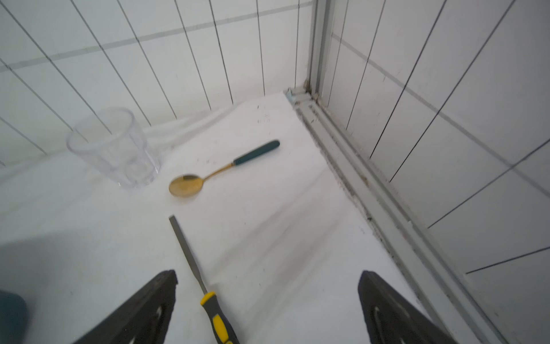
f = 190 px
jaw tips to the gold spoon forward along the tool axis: 18.5 cm.
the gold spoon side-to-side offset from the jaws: Left 12.5 cm.
